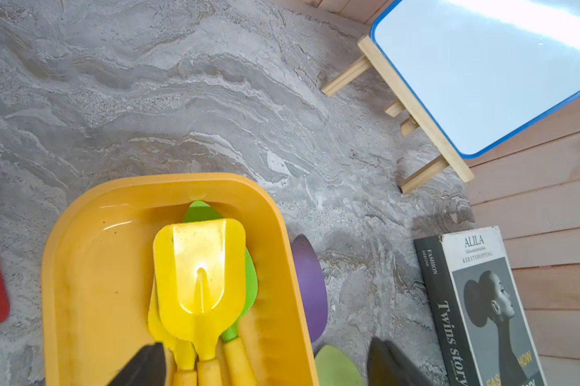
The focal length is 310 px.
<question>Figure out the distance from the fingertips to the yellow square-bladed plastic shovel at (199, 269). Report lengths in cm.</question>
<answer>15.3</answer>
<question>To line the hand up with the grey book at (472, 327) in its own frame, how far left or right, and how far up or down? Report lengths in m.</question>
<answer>right by 0.264; down by 0.247</answer>
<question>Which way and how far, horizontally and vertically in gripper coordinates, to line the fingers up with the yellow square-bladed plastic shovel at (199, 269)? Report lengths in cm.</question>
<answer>left by 5.2; down by 7.8</answer>
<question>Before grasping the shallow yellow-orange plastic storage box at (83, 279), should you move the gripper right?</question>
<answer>No.</answer>
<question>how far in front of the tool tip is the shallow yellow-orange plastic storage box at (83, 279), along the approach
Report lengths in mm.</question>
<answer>106</answer>
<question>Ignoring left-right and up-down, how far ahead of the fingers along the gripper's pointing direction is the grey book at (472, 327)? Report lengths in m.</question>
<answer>0.208</answer>
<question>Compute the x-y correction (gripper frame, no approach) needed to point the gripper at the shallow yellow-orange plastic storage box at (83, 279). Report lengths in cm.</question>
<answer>left by 13.2; down by 7.3</answer>
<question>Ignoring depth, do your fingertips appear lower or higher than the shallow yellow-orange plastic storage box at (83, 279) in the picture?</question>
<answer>Lower.</answer>
